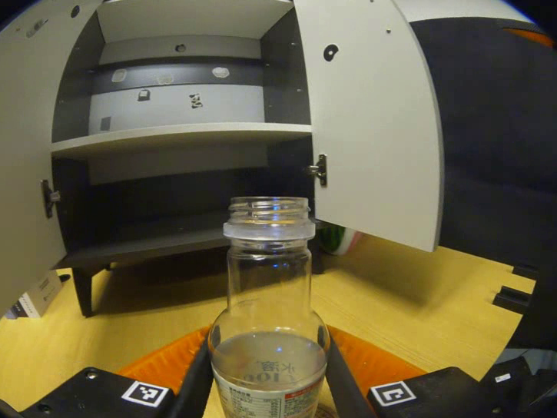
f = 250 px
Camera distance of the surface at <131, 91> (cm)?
49.1

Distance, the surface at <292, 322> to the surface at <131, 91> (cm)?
68.9

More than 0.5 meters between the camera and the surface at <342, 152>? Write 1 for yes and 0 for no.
0

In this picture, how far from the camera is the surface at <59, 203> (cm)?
26.3

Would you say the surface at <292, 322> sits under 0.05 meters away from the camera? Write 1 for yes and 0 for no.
0

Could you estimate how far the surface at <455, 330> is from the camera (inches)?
10.2

